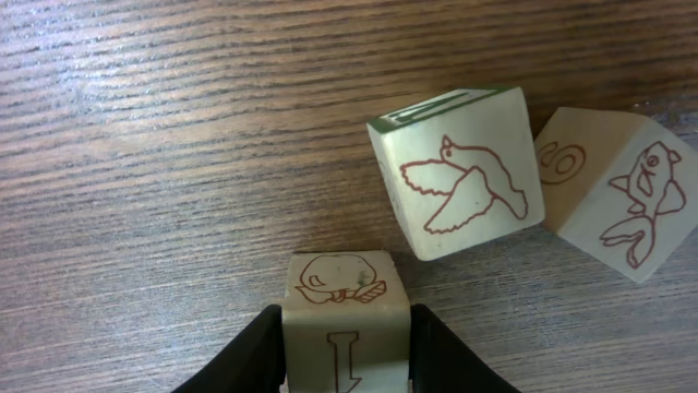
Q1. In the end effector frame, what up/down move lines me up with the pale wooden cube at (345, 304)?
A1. up by 1.2 cm

